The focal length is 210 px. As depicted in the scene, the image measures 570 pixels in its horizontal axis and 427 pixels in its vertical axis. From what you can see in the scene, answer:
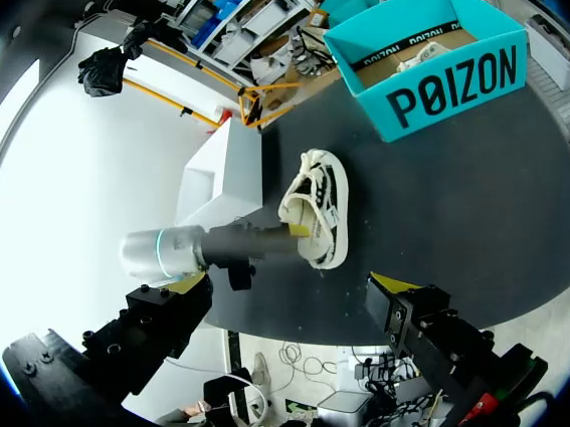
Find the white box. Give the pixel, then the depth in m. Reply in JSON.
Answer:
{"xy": [229, 166], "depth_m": 0.569}

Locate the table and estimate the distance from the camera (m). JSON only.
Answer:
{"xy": [469, 217], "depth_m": 0.250}

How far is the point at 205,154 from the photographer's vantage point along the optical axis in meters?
0.781

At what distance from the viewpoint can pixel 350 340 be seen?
0.346 m

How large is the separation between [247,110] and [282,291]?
86.58 inches

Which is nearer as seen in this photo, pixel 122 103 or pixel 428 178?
pixel 428 178

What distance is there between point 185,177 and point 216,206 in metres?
0.373

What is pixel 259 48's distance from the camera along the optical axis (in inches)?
77.01

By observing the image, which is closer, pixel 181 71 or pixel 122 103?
pixel 122 103

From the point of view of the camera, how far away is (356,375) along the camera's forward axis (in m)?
0.796

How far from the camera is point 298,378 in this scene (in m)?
1.189

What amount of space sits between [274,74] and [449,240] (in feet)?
8.224

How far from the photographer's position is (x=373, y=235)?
374 millimetres

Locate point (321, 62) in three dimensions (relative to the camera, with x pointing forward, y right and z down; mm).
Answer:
(1442, 299, -1264)

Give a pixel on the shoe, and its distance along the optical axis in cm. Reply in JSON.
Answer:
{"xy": [319, 211], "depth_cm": 37.8}

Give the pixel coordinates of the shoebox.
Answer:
[459, 85]

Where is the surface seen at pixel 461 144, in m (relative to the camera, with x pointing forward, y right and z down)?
(0.272, 0.323, -0.123)

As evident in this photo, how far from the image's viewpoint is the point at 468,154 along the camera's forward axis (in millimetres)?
261

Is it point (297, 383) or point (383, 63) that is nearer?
point (383, 63)

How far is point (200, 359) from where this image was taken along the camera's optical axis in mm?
1397

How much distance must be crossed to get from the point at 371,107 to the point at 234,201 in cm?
42.2
